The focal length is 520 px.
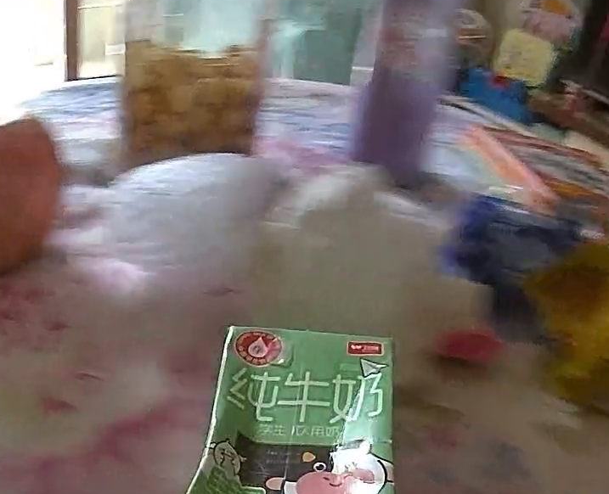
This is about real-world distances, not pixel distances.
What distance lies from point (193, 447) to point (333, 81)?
157.7 centimetres

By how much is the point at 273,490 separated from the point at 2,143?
191 mm

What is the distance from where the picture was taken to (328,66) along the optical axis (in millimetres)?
1577

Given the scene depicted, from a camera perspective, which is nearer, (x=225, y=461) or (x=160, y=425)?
(x=225, y=461)

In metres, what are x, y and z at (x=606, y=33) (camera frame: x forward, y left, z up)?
(1.289, -0.877, 0.702)

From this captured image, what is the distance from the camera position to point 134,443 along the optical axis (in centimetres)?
14.5

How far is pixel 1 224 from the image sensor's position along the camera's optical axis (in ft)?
0.666

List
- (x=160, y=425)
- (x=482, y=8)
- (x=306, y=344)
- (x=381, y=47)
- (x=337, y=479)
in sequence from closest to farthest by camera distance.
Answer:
(x=337, y=479) → (x=306, y=344) → (x=160, y=425) → (x=381, y=47) → (x=482, y=8)

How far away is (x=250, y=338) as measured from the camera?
4.75 inches

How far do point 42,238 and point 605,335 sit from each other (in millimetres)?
244

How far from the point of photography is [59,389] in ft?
0.520

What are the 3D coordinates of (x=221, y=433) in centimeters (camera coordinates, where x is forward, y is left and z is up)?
(10.0, 1.7, -3.7)

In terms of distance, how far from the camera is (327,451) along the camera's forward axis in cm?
9.8

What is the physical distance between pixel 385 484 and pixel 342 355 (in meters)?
0.034

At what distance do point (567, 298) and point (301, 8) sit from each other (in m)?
1.616

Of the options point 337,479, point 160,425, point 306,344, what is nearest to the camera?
point 337,479

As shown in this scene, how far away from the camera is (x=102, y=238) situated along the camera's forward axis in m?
0.242

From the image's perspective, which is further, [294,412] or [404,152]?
[404,152]

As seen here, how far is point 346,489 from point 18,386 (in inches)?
4.95

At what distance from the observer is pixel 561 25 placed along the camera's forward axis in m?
1.561

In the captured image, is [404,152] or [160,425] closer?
[160,425]

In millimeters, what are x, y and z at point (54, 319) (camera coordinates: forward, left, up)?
(188, 97, -24)

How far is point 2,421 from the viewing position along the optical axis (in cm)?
14.3
